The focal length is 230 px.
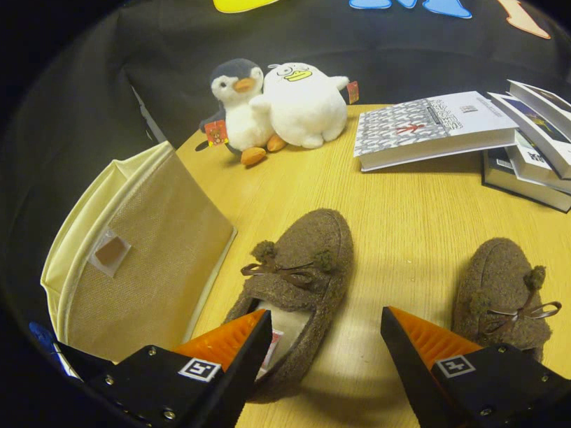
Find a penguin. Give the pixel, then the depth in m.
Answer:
[238,105], 0.374 m

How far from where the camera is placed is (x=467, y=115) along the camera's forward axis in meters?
0.230

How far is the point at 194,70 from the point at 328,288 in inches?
34.72

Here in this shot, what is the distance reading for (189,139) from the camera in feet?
2.413

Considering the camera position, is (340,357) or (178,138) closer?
(340,357)

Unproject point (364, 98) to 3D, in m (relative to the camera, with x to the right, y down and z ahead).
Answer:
(0.213, -0.397, 0.569)

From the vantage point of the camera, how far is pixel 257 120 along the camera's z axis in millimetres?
391

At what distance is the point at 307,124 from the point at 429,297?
35.4 centimetres

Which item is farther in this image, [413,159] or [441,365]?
[413,159]

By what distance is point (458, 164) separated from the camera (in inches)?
11.16

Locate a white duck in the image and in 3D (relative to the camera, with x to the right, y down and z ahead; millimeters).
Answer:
(301, 102), at (19, -216, 346)

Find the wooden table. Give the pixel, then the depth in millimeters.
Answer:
(404, 214), 265 millimeters

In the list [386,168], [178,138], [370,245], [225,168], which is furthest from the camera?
[178,138]

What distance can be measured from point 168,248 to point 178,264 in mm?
27

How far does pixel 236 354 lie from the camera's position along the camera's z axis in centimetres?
8.6

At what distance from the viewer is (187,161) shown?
23.79 inches

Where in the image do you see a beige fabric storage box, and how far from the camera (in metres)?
[145, 256], 0.199 metres

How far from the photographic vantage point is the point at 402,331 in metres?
0.095

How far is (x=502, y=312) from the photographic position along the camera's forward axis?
0.096 meters

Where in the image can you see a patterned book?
[425,126]

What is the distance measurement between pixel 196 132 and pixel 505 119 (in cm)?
87.4

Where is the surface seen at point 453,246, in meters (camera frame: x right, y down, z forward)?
(0.194, 0.043, 0.213)
